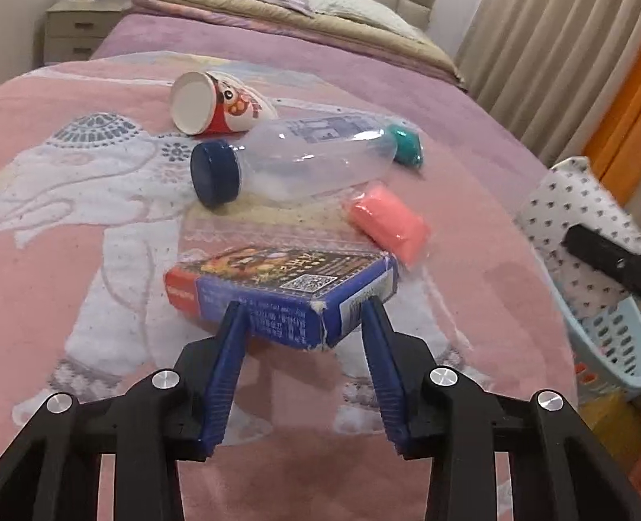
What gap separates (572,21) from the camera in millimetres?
1342

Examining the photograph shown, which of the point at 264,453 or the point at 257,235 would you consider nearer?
the point at 264,453

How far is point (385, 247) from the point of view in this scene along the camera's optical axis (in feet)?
0.780

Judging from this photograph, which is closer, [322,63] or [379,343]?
[379,343]

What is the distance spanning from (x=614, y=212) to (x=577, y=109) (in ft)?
6.377

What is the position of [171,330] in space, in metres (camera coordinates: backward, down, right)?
(-0.160, 0.034, -0.070)

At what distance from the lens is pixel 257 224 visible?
22.3 cm

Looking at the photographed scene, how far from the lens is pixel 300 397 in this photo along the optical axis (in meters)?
0.161

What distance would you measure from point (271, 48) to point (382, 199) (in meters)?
1.108

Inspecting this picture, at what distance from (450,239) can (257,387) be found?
7.70 inches

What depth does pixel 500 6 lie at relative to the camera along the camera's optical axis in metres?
1.811

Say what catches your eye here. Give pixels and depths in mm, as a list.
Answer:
- blue card box [282, 295]: 109 mm

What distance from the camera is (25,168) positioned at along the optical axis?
6.99 inches

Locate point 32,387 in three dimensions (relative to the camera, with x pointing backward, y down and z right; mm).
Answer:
(-113, 59, -122)

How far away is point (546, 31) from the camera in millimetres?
1530

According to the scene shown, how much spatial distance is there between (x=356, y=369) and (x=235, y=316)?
9.3 centimetres

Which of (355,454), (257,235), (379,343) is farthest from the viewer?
(257,235)

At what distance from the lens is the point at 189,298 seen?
144mm
